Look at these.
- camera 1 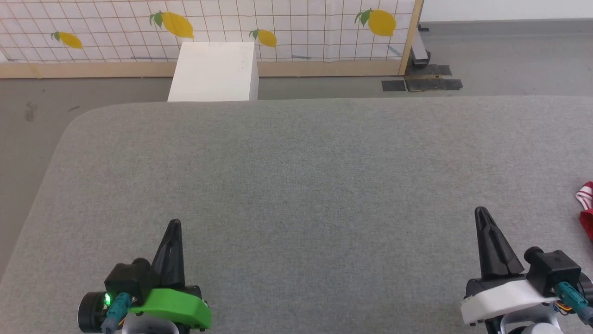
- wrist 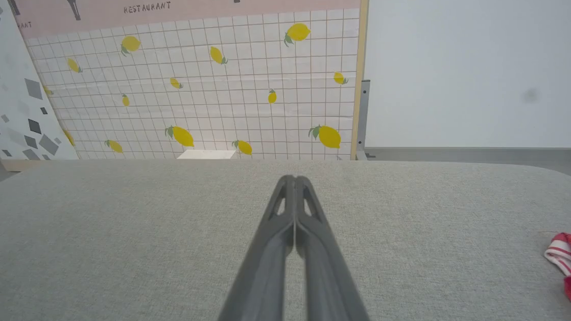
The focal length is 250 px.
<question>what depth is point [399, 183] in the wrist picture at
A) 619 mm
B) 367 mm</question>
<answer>B</answer>
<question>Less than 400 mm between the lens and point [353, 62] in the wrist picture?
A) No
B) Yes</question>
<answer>A</answer>
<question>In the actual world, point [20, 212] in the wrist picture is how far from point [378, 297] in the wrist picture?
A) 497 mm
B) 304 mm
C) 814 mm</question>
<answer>A</answer>
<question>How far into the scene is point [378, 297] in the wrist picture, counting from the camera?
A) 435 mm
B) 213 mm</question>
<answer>B</answer>
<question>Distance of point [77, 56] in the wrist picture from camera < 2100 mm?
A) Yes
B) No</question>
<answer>A</answer>
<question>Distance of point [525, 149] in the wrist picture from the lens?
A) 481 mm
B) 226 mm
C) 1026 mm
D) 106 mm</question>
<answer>C</answer>
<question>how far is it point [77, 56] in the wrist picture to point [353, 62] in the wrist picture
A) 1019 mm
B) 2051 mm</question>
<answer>A</answer>
